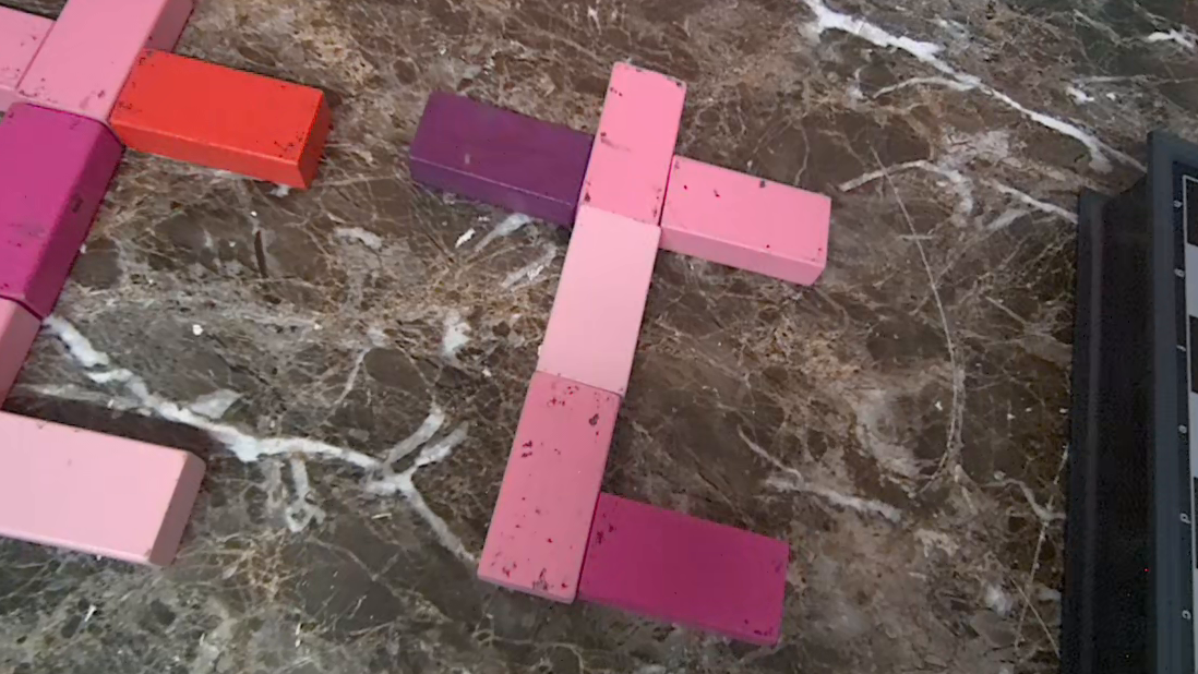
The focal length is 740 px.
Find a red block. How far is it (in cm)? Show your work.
Pixel: (208, 115)
Opposite edges: (208, 166), (232, 69)
Size in the image = √((232 − 208)² + (166 − 69)²) = 100 px
True size ≈ 3.2 cm
Distance = focal length × true size ÷ size in the image = 740 × 3.2 ÷ 100 = 23.7 cm
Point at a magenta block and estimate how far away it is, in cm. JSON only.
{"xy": [27, 205], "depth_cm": 22.2}
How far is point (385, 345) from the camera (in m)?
0.24
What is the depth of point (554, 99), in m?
0.28
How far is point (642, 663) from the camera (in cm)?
22.1
